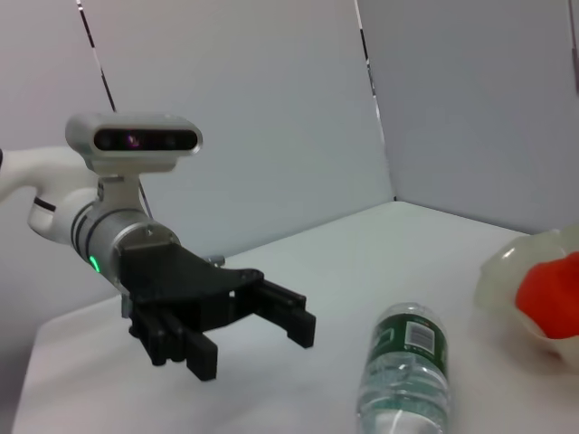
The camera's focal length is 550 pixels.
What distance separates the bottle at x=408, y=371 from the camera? Approx. 36.2 cm.
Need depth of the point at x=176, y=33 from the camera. Approx. 79.3 cm.
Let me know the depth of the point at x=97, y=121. Approx. 37.5 cm.
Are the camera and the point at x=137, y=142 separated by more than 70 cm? No.
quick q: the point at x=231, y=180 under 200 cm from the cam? Yes.
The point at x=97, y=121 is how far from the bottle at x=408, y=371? Approx. 26.7 cm.
